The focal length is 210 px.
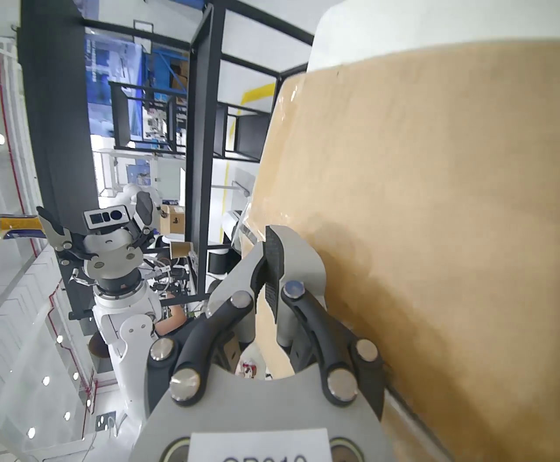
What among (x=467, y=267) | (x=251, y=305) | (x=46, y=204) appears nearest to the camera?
(x=467, y=267)

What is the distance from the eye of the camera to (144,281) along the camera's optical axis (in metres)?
0.38

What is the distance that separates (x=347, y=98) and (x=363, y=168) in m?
0.04

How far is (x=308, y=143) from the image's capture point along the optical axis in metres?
0.12

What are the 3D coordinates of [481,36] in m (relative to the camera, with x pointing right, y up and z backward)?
(0.184, 0.172, -0.160)

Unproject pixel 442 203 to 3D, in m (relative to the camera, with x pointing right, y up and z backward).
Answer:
(0.053, 0.008, -0.065)

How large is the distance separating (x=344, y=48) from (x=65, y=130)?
0.62 meters

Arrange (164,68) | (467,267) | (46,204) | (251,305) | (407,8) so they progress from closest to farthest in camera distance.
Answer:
1. (467,267)
2. (251,305)
3. (407,8)
4. (46,204)
5. (164,68)

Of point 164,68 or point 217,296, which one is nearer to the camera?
point 217,296

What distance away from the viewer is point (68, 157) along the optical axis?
485 mm

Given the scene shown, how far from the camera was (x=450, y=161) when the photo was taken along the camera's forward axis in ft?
0.20

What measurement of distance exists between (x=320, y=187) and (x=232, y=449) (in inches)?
4.16

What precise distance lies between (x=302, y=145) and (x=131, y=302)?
392mm

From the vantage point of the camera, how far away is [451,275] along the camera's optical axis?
6.2 cm

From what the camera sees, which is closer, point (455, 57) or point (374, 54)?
point (455, 57)

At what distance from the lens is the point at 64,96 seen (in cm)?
45.1

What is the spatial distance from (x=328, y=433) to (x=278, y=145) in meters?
0.15

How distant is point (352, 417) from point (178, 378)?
0.04 m

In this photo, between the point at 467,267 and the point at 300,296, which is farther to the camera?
the point at 300,296

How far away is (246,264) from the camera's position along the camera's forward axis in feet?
0.34

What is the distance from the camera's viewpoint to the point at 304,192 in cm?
12.8

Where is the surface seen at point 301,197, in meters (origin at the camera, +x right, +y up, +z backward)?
(0.016, 0.019, -0.130)

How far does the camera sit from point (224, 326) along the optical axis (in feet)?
0.24
